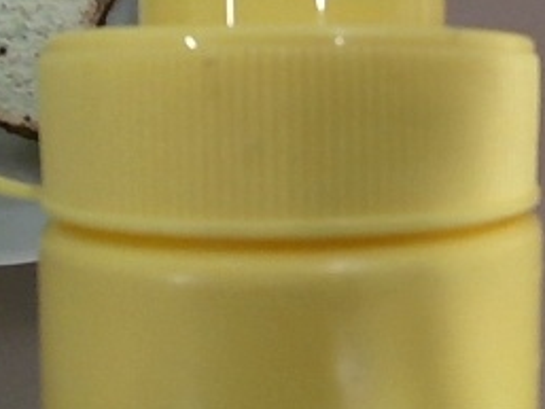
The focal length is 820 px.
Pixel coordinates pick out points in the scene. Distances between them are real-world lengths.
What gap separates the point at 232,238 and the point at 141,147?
0.012 m

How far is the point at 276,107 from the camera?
0.071 metres

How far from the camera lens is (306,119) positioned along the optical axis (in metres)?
0.072

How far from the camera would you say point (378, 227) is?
7.4 centimetres

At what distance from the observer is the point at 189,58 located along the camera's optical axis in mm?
73

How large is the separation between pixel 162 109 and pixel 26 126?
0.163 m

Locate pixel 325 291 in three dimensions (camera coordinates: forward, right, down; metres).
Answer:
(0.073, 0.005, 0.008)

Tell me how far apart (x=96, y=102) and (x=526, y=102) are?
0.048 meters

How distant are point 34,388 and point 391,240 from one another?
0.656ft

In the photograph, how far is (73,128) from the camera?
0.082 m

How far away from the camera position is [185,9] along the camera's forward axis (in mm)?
86

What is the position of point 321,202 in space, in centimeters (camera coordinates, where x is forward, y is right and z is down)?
(7.3, 0.4, 0.0)

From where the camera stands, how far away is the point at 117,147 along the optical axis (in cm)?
7.7

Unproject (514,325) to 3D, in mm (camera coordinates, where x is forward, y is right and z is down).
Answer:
(92, 28, 14)

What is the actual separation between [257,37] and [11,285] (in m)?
0.196

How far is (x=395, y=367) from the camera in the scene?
2.99 inches

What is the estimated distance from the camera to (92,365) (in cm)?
8.2
